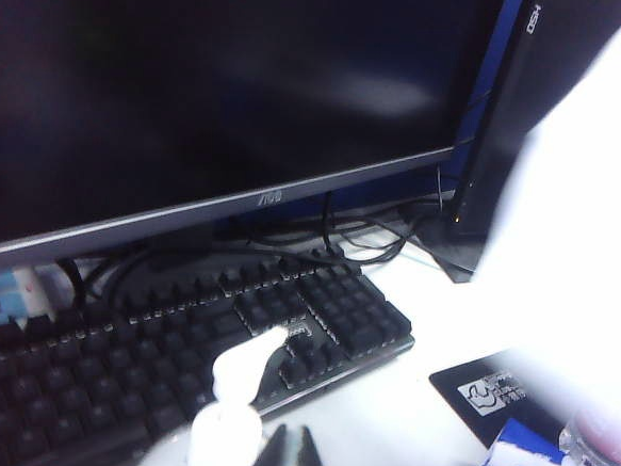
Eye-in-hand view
1. Looking at this frame, should the TCP go left to align with the black keyboard seen at (181, 344)? (yes/no)
Yes
2. please estimate depth for the black keyboard seen at (181, 344)
35.7 centimeters
3. Teleop check — nudging the hand 12 centimeters forward, would it still be short of the blurred switch seen at (247, 367)? (yes/no)
No
4. Say whether the blurred switch seen at (247, 367) is left of the gripper. (yes/no)
Yes
